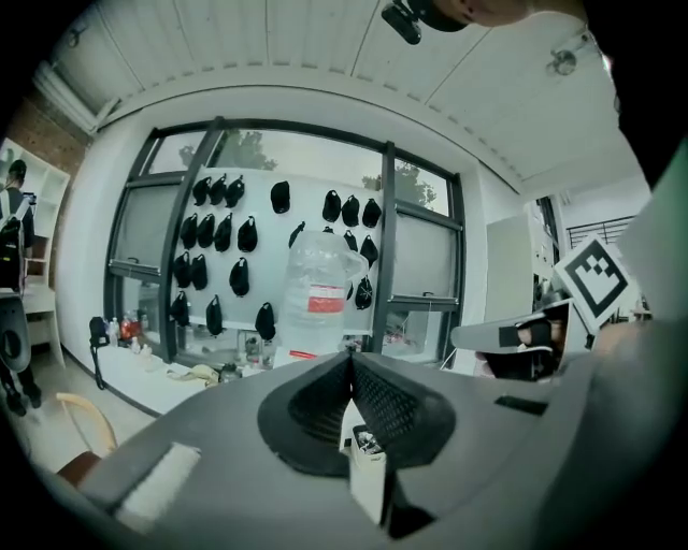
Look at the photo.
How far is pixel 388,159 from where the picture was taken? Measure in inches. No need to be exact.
51 inches
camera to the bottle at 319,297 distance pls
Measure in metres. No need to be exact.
0.57 metres
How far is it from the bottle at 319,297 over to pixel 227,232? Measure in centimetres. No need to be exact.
96 centimetres
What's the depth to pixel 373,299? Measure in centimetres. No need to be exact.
126 centimetres
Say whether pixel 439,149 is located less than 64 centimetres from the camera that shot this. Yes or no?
No
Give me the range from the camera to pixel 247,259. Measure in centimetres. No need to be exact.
107 centimetres
